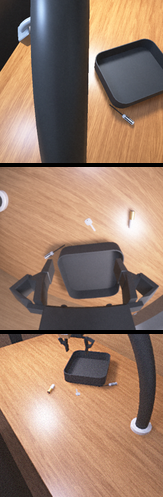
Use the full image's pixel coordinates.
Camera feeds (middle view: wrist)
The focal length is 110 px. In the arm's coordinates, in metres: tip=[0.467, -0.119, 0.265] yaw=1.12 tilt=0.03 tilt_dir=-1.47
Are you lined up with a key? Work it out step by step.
Key: pixel (89, 223)
Going straight down, the gripper lands at: (84, 215)
Error right in the image ~ 0.018 m
Error up in the image ~ -0.027 m
Image right, in the arm's axes = (cos(yaw), sin(yaw)) = (cos(1.12), sin(1.12)) = (0.436, 0.900)
Image up, in the arm's axes = (-sin(yaw), cos(yaw)) = (-0.900, 0.436)
Move = error right * image right + error up * image up = 0.018 * (0.436, 0.900) + (-0.027) * (-0.900, 0.436) = (0.032, 0.004) m
Goal = tip + move = (0.467, -0.119) + (0.032, 0.004) = (0.499, -0.115) m
Distance to move = sqrt(0.032**2 + 0.004**2) = 0.032 m
Lined up (within 0.02 m)? 0.032 >= 0.02, so no
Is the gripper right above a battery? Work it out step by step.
Battery: pixel (131, 219)
Going straight down, the gripper lands at: (84, 215)
Error right in the image ~ 0.168 m
Error up in the image ~ 0.000 m
Image right, in the arm's axes = (cos(yaw), sin(yaw)) = (cos(1.12), sin(1.12)) = (0.436, 0.900)
Image up, in the arm's axes = (-sin(yaw), cos(yaw)) = (-0.900, 0.436)
Move = error right * image right + error up * image up = 0.168 * (0.436, 0.900) + 0.000 * (-0.900, 0.436) = (0.073, 0.151) m
Goal = tip + move = (0.467, -0.119) + (0.073, 0.151) = (0.540, 0.032) m
Distance to move = sqrt(0.073**2 + 0.151**2) = 0.168 m
Lined up (within 0.02 m)? 0.168 >= 0.02, so no
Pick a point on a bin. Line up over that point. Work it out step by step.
Bin: pixel (90, 269)
Going straight down, the gripper lands at: (84, 215)
Error right in the image ~ 0.029 m
Error up in the image ~ -0.247 m
Image right, in the arm's axes = (cos(yaw), sin(yaw)) = (cos(1.12), sin(1.12)) = (0.436, 0.900)
Image up, in the arm's axes = (-sin(yaw), cos(yaw)) = (-0.900, 0.436)
Move = error right * image right + error up * image up = 0.029 * (0.436, 0.900) + (-0.247) * (-0.900, 0.436) = (0.235, -0.082) m
Goal = tip + move = (0.467, -0.119) + (0.235, -0.082) = (0.702, -0.201) m
Distance to move = sqrt(0.235**2 + (-0.082)**2) = 0.249 m
Lined up before moving (within 0.02 m)? 0.249 >= 0.02, so no
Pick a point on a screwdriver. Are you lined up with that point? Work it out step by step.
Screwdriver: pixel (51, 253)
Going straight down, the gripper lands at: (84, 215)
Error right in the image ~ -0.131 m
Error up in the image ~ -0.149 m
Image right, in the arm's axes = (cos(yaw), sin(yaw)) = (cos(1.12), sin(1.12)) = (0.436, 0.900)
Image up, in the arm's axes = (-sin(yaw), cos(yaw)) = (-0.900, 0.436)
Move = error right * image right + error up * image up = -0.131 * (0.436, 0.900) + (-0.149) * (-0.900, 0.436) = (0.077, -0.183) m
Goal = tip + move = (0.467, -0.119) + (0.077, -0.183) = (0.544, -0.302) m
Distance to move = sqrt(0.077**2 + (-0.183)**2) = 0.199 m
Lined up (within 0.02 m)? 0.199 >= 0.02, so no
